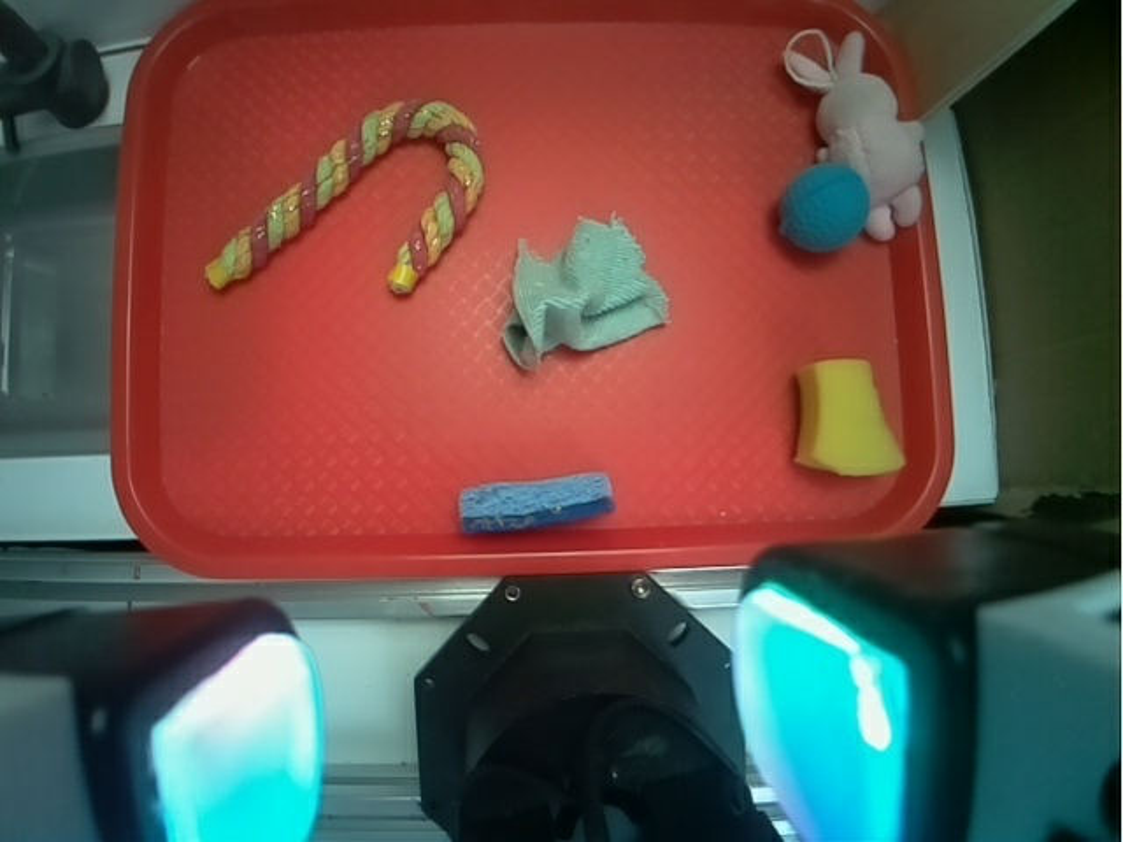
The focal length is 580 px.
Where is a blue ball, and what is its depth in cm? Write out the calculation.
Pixel: (825, 209)
Opposite edges: (781, 207), (869, 207)
Apparent size = 869 - 781 = 88 px
True size ≈ 4.0 cm
Distance = focal length · true size / apparent size = 580 · 4.0 / 88 = 26.4 cm
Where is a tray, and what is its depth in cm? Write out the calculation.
Pixel: (306, 416)
Opposite edges: (116, 289), (939, 289)
Apparent size = 939 - 116 = 823 px
True size ≈ 41.2 cm
Distance = focal length · true size / apparent size = 580 · 41.2 / 823 = 29.0 cm
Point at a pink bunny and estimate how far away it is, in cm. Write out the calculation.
Pixel: (860, 127)
Opposite edges: (818, 153), (895, 102)
Apparent size = √((895 - 818)² + (153 - 102)²) = 92 px
True size ≈ 4.2 cm
Distance = focal length · true size / apparent size = 580 · 4.2 / 92 = 26.5 cm
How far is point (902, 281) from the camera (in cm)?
29.0
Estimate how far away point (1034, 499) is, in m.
0.281
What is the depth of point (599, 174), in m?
0.294
